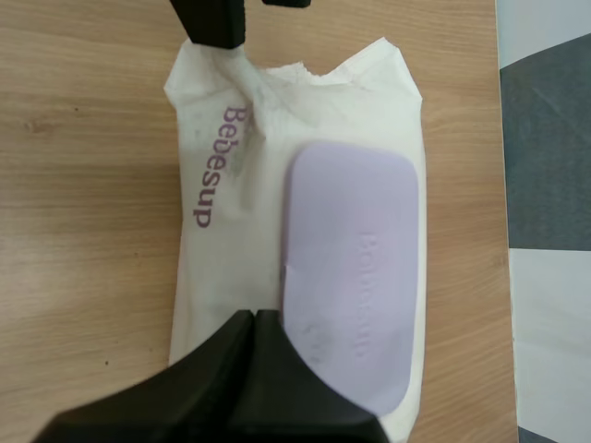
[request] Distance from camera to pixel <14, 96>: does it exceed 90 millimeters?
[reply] Yes
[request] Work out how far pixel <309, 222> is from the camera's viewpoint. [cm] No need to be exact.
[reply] Around 12 centimeters
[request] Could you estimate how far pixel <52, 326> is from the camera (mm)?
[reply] Around 162 millimeters
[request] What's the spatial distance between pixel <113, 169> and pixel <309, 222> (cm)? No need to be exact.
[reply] Around 11 centimeters
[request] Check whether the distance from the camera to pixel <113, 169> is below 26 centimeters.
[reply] Yes
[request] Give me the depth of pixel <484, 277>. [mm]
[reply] Around 290 millimeters
